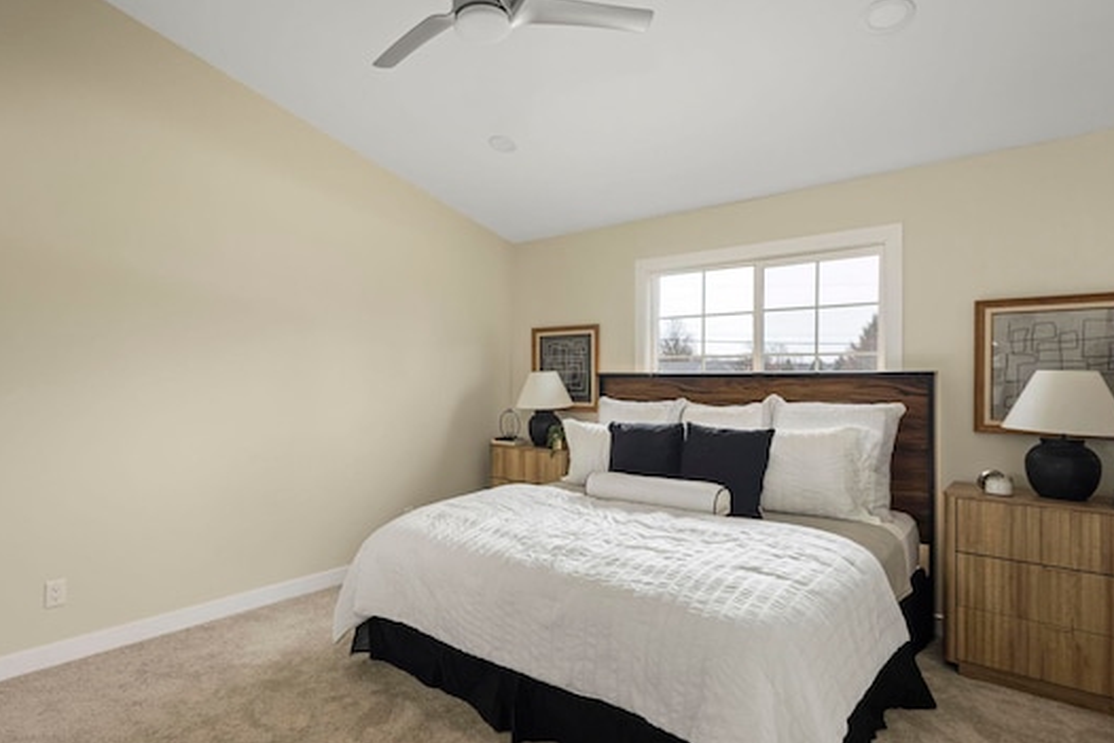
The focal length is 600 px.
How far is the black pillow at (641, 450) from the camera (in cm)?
318.4
